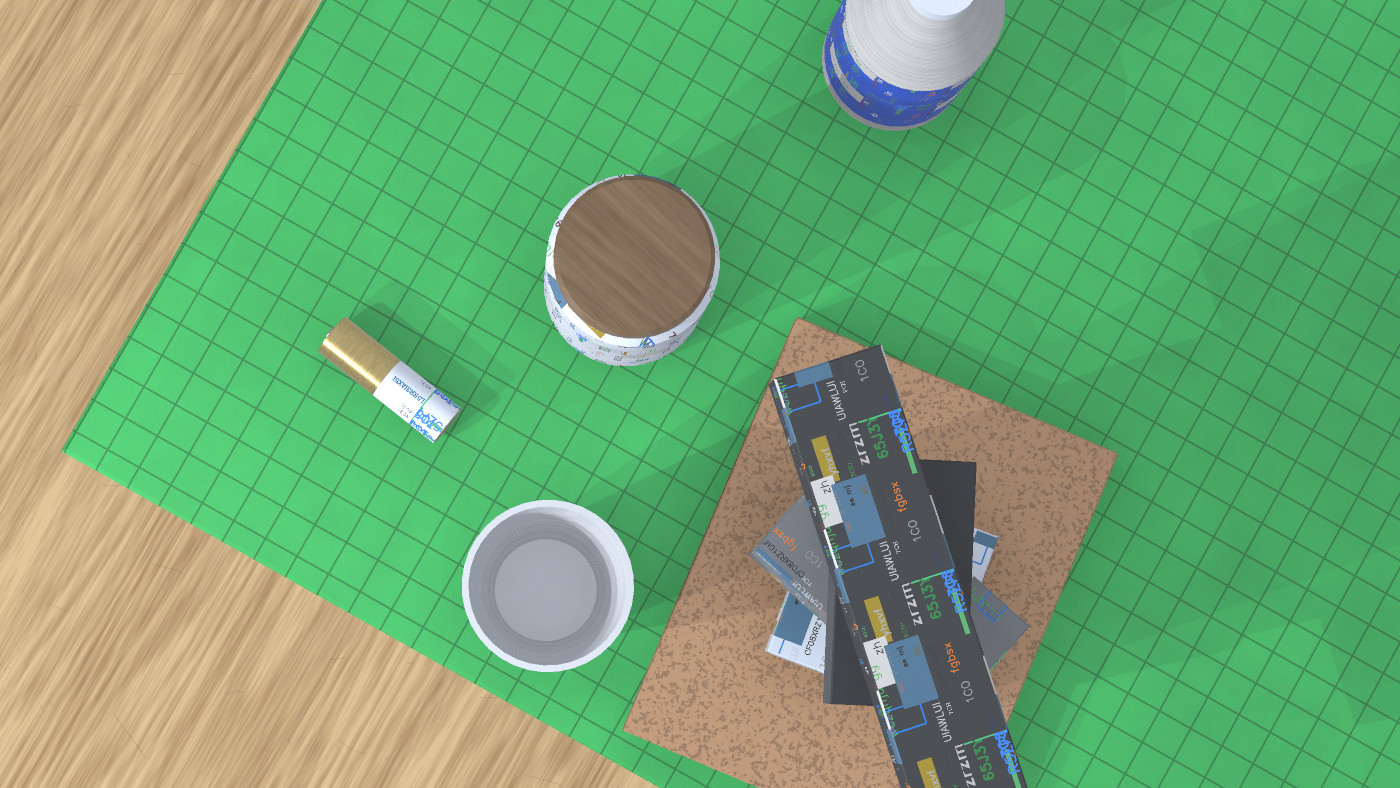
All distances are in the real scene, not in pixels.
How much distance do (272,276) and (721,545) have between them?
24.8 centimetres

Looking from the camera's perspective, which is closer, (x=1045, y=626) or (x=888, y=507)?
(x=888, y=507)

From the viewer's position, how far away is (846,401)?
1.661m

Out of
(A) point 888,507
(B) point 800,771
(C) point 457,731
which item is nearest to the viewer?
(A) point 888,507

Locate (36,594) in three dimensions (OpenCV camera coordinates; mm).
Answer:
(-419, 127, 2434)

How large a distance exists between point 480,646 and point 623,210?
0.243 metres

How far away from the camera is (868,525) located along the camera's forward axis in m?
1.657

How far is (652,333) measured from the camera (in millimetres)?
1697

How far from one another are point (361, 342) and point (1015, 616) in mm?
333

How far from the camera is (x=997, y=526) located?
181.2 centimetres

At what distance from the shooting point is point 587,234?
1.697 m

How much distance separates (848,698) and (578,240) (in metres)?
0.234

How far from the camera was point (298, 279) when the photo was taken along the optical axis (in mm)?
1825

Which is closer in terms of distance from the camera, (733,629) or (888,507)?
(888,507)

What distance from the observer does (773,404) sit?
181.1cm

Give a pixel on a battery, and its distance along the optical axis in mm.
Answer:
(389, 379), 1803 mm

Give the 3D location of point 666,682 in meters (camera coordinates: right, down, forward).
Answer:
(-0.016, 0.135, 1.799)

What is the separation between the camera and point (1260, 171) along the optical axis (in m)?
1.852

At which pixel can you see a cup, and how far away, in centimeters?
[547,585], 181.7 centimeters
